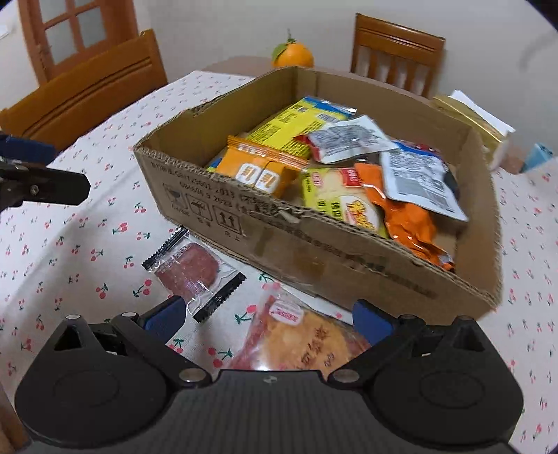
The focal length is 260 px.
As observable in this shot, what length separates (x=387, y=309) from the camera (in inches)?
5.42

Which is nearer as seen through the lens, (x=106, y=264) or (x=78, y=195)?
(x=78, y=195)

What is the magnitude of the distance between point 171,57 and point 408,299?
2.01 metres

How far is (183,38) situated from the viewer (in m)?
1.24

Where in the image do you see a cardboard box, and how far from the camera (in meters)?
(314, 251), 0.135 meters

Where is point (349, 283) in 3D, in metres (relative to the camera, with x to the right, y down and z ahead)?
(0.045, 0.025, 0.140)

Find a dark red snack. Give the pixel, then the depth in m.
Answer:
(195,269), 0.188 m

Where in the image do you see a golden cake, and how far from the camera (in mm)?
(307, 342), 137 mm

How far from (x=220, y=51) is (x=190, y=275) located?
156.5 centimetres

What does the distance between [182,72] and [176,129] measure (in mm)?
1783

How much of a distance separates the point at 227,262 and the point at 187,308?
0.05m

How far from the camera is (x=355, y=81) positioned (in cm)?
26.4

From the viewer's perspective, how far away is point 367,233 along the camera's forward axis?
108 millimetres

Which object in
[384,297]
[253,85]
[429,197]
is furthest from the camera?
[253,85]

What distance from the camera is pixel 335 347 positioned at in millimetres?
134

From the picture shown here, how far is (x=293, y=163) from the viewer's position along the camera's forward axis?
18.8 cm

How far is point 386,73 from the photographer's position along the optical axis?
871 mm

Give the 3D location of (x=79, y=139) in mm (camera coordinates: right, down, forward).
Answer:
(-331, -174, 336)

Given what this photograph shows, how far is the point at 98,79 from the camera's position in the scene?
37.2 cm
